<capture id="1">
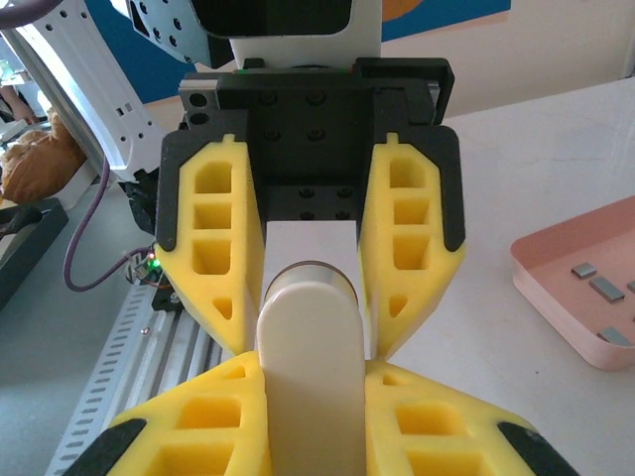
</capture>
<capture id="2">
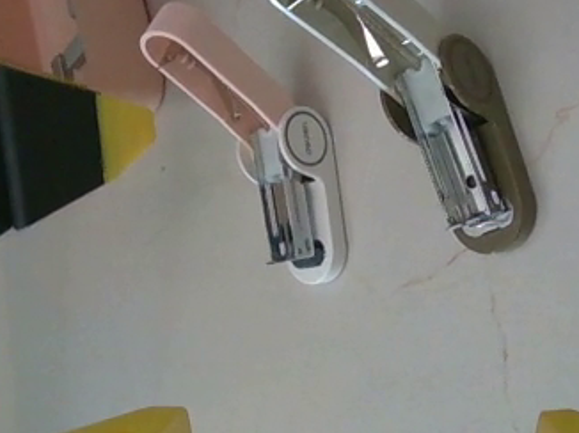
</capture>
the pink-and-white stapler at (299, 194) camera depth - 10.2 inches
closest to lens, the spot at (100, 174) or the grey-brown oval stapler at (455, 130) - the grey-brown oval stapler at (455, 130)
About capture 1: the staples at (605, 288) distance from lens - 13.7 inches
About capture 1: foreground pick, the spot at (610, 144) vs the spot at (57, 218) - the spot at (610, 144)
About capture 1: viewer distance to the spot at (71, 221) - 27.6 inches
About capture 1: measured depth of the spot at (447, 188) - 4.4 inches
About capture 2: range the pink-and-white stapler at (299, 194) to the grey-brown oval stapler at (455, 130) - 3.0 inches
